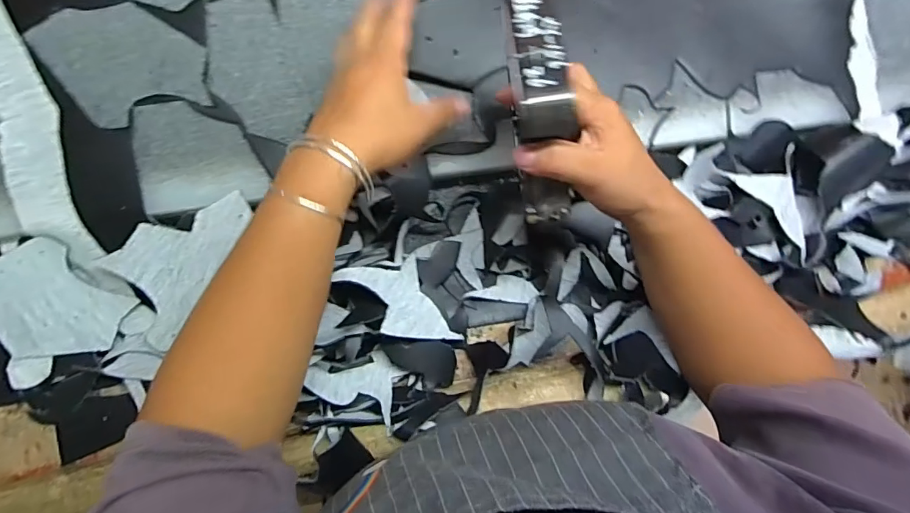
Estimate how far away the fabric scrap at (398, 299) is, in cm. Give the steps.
Edge pixels: (333, 274), (463, 339)
Physical size ≈ 12.4 cm
Apparent size = √((463 - 333)² + (339 - 274)²) = 145 px
Focal length ≈ 470 px
Depth = focal length · physical size / apparent size = 470 · 12.4 / 145 = 40.2 cm
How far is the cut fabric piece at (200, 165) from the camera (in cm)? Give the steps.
Edge pixels: (138, 175), (268, 175)
Physical size ≈ 11.1 cm
Apparent size = 268 - 138 = 130 px
Depth = focal length · physical size / apparent size = 470 · 11.1 / 130 = 40.1 cm
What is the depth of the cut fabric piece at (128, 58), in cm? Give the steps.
Edge pixels: (32, 49), (206, 49)
Physical size ≈ 14.5 cm
Apparent size = 206 - 32 = 174 px
Depth = focal length · physical size / apparent size = 470 · 14.5 / 174 = 39.2 cm
